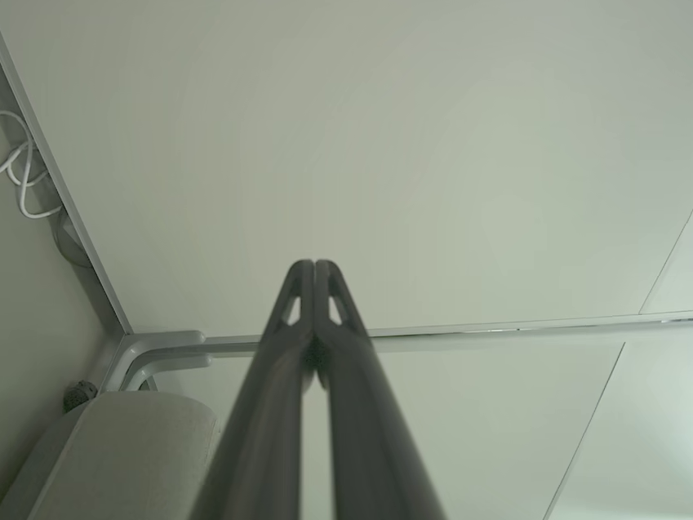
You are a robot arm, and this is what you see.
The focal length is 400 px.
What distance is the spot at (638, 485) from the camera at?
130.5 centimetres.
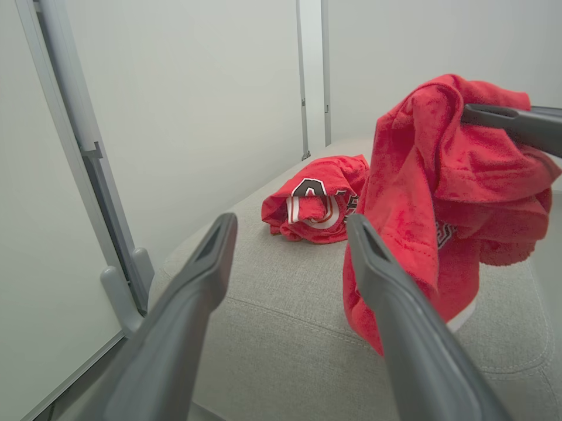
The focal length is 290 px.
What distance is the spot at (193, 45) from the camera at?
76.8 centimetres.
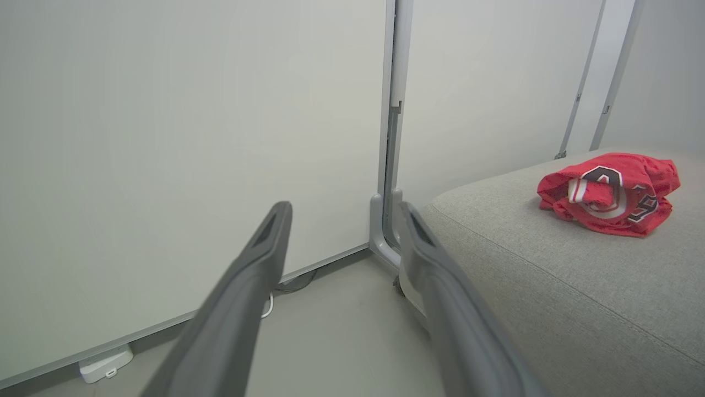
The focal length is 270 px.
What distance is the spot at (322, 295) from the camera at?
75.4 centimetres.
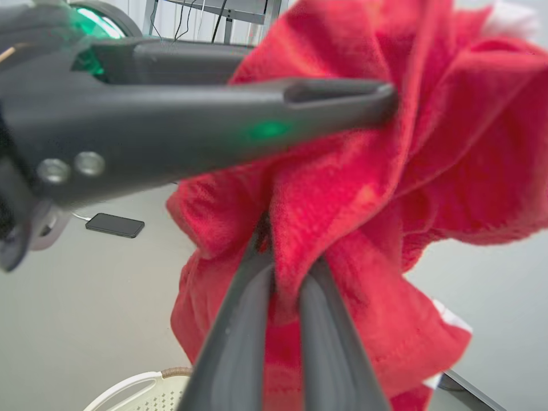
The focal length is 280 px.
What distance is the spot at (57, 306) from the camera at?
66.1 centimetres.
